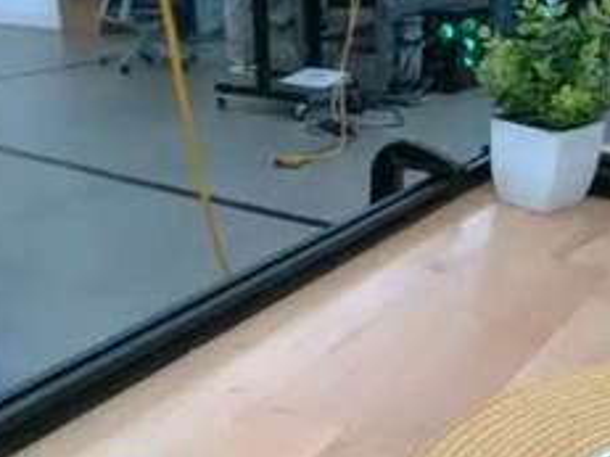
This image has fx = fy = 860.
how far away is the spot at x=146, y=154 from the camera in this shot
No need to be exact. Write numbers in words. Fourteen feet.
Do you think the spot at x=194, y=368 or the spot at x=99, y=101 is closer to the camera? The spot at x=194, y=368.
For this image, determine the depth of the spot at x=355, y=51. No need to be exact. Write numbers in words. Seventeen feet.
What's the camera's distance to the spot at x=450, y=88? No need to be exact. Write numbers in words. Seventeen feet.
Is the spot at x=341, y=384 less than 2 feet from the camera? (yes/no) Yes.
